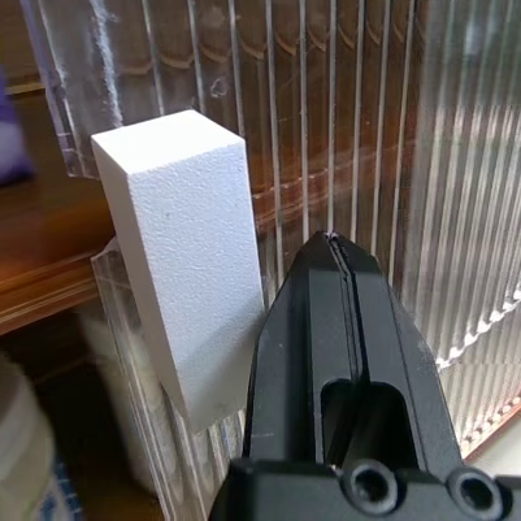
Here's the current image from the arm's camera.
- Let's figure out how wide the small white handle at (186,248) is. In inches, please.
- Approximately 0.9 in.
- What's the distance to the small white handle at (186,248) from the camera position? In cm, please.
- It's 8.1 cm away.
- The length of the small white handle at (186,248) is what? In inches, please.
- 2.2 in or so.
